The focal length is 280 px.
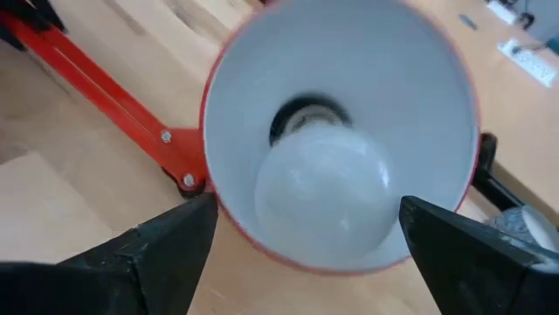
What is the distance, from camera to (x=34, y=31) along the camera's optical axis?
6.96 inches

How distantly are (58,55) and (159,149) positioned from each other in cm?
8.9

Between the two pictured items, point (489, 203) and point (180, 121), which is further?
point (489, 203)

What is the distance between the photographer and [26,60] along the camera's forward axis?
19.9cm

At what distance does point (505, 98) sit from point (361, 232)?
66.9cm

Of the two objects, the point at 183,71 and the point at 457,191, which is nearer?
the point at 457,191

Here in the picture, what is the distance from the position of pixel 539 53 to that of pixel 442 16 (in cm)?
39.1

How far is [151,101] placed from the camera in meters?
0.224

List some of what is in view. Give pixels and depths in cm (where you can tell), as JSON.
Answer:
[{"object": "red shade", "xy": [226, 79]}, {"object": "lightbulb", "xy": [323, 178], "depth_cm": 10.7}]

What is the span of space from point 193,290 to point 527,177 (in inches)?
19.95

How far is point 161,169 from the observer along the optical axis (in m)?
0.197

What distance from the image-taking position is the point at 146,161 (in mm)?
196

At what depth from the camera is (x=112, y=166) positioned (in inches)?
7.24

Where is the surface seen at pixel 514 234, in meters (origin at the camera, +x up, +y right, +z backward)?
(-0.075, 0.236, -0.289)

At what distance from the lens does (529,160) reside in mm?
453

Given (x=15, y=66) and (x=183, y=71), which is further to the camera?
(x=183, y=71)

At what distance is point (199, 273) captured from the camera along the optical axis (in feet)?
0.301

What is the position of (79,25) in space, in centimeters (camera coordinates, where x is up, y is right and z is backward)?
(11.4, -17.3, -23.6)
